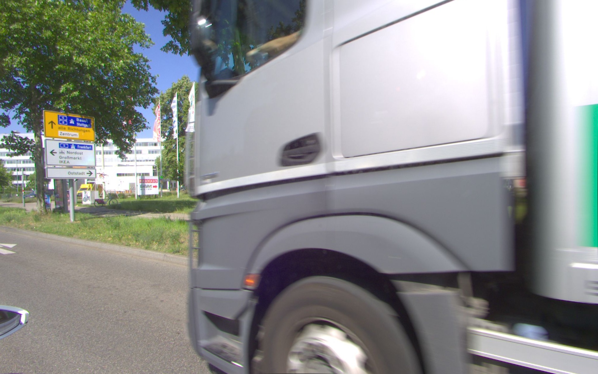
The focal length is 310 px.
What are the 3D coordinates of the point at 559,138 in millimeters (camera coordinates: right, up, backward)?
(1015, 202, -1192)

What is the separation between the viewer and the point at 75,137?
14436 mm

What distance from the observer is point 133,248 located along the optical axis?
25.6 ft

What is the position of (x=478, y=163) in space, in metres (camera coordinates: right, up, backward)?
(0.78, 0.12, -1.32)

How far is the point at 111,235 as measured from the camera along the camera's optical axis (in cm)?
938

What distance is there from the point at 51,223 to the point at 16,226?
1.70 meters

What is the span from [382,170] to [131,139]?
2043 cm

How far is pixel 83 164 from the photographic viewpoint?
14707 mm

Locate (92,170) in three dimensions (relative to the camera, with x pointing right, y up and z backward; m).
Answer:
(-10.15, 1.06, -14.99)

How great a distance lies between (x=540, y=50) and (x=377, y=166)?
88 cm

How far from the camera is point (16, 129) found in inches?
515

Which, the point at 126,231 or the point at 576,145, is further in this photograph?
the point at 126,231

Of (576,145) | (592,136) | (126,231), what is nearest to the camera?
(576,145)

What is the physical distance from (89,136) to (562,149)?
17.9 meters

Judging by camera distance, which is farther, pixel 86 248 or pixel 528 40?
pixel 86 248

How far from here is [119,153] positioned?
17.9 meters

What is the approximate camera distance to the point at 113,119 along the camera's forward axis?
16.1m

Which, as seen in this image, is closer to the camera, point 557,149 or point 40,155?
point 557,149

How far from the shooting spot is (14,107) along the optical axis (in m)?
16.0

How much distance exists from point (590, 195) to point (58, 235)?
13131mm

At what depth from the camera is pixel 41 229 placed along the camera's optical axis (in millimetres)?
11667

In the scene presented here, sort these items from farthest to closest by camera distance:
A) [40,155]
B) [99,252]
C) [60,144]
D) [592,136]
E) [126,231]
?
[40,155] → [60,144] → [126,231] → [99,252] → [592,136]

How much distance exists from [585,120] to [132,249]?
864 centimetres
